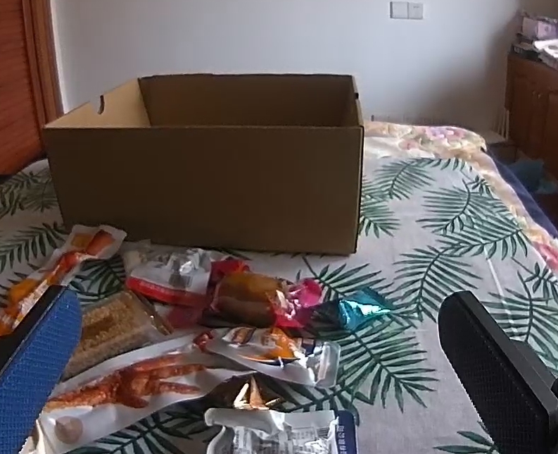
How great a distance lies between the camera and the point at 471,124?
2.212 m

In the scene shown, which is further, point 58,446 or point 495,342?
point 58,446

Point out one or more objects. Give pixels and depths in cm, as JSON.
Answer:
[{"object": "snack packets", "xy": [202, 333], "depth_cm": 30.7}]

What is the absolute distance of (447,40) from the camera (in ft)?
6.527

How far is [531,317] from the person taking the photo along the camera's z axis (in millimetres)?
304

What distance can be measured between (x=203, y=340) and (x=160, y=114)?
39.7cm

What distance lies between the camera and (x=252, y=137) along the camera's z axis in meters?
0.345

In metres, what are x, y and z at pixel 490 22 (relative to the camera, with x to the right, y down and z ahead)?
(1.140, -1.034, 1.909)

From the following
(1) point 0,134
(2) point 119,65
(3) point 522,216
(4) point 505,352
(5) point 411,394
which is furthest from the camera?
(2) point 119,65

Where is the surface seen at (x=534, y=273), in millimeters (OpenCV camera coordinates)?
(235, 50, 349)

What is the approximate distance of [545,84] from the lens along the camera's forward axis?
5.367 ft

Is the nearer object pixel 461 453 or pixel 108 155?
pixel 461 453

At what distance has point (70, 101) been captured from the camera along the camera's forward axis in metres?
2.312

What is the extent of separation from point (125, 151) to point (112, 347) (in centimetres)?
17.7

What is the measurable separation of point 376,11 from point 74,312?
2.222 meters

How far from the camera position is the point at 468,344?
94 mm

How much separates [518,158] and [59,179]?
2.085m

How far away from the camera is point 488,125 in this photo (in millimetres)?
2201
